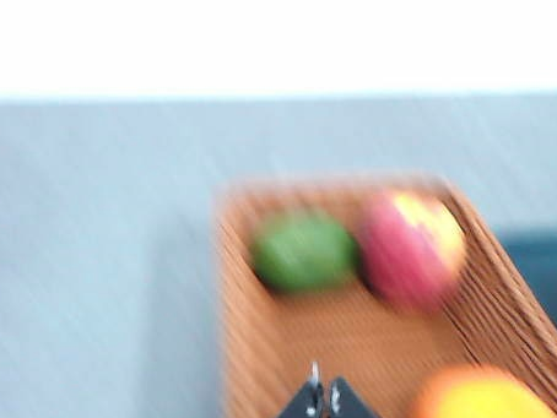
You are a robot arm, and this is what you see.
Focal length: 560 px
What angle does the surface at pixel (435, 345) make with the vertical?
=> 88°.
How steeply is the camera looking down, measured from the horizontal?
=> 34°.
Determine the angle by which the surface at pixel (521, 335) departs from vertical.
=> 25°.
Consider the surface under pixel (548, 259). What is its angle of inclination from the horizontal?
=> 3°.
